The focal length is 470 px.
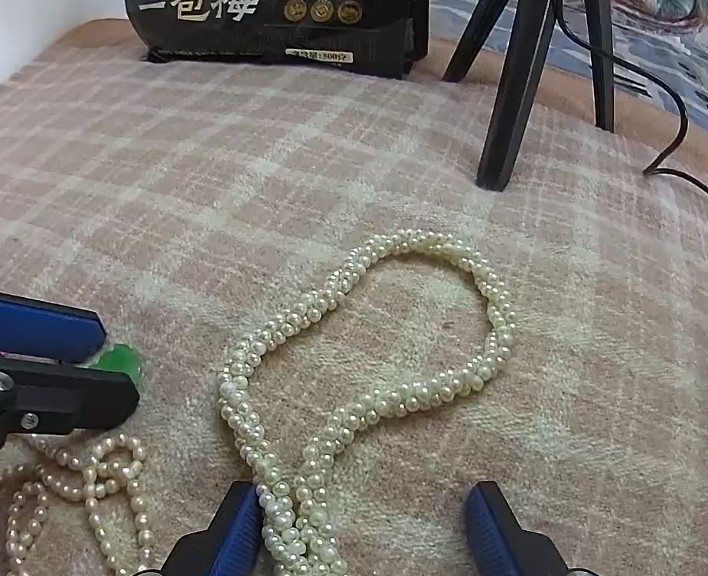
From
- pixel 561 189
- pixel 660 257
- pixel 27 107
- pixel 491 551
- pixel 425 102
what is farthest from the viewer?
pixel 27 107

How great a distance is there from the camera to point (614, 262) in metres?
0.171

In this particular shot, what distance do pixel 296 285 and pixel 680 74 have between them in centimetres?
69.3

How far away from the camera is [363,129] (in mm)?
235

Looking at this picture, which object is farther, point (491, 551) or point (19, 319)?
point (19, 319)

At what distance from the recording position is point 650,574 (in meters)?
0.088

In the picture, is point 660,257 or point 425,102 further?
point 425,102

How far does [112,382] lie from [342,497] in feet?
0.228

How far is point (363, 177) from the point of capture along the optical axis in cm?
20.3

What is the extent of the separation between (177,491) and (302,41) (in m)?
0.286

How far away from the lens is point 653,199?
0.689 feet

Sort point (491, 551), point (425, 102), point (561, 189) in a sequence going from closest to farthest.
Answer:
point (491, 551), point (561, 189), point (425, 102)

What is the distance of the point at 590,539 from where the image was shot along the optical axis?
0.097 meters

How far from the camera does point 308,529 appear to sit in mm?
98

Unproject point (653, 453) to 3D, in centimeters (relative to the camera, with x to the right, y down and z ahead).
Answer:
(9.0, 4.5, 11.3)

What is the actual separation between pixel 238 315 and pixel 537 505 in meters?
0.105

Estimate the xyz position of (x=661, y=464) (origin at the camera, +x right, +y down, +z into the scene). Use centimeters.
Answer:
(9.2, 4.8, 11.0)

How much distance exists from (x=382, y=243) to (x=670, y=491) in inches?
4.98

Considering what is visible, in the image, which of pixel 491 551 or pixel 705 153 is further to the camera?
pixel 705 153

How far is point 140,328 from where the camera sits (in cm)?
14.3

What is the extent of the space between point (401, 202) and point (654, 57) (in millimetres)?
662

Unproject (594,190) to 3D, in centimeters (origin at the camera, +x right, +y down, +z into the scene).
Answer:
(11.7, -5.2, 20.9)

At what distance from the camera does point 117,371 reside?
12.1 cm
